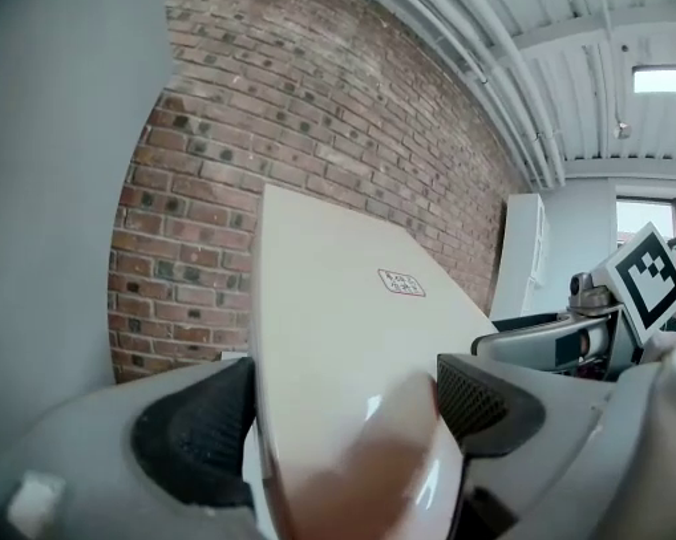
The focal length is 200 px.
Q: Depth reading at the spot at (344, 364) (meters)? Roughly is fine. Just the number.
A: 0.08
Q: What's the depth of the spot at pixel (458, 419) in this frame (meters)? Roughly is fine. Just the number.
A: 0.06
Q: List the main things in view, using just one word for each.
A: Gripper, wall, ceiling, pipes, window, marker
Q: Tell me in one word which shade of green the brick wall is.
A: Reddish-brown
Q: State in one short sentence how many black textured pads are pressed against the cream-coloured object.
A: There are two black textured pads.
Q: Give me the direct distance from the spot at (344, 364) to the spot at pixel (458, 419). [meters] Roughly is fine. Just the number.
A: 0.05
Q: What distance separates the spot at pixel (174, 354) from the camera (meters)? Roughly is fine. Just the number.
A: 0.48
